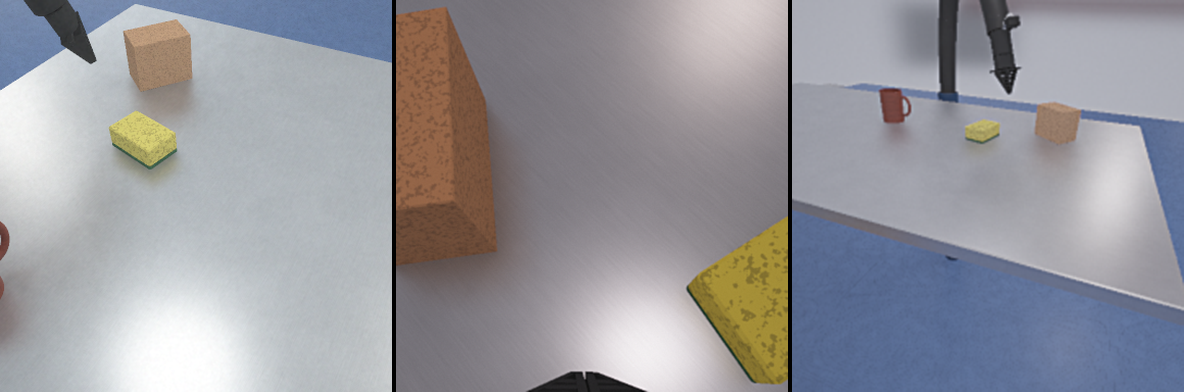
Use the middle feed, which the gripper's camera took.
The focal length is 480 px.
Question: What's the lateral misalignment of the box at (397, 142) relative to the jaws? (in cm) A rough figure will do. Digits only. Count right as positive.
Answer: -8

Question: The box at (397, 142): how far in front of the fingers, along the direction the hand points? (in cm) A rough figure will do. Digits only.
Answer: 6

